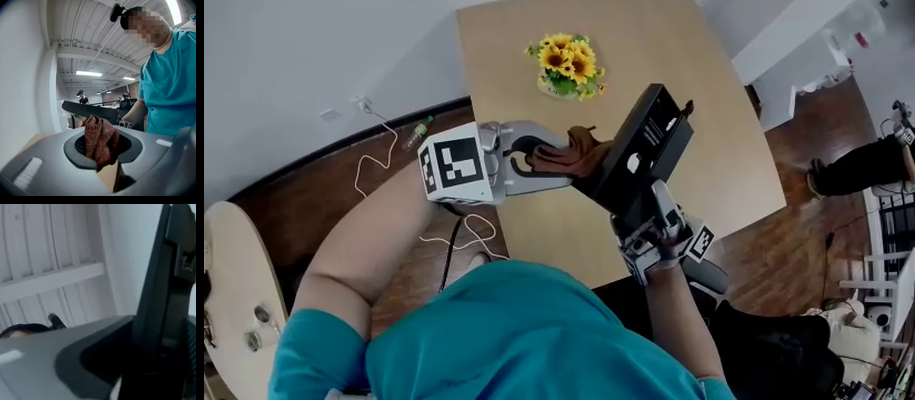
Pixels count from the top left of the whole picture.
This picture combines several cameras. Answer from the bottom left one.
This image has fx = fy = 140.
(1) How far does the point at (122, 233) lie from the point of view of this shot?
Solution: It's 1.30 metres away.
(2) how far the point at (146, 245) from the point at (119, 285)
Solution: Looks like 0.74 metres.
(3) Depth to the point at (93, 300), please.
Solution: Somewhere near 2.09 metres.
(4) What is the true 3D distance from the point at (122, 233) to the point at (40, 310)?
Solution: That's roughly 1.38 metres.
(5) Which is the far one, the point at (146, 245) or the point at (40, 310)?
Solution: The farther one is the point at (40, 310).
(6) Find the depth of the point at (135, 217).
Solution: Maybe 1.03 metres.
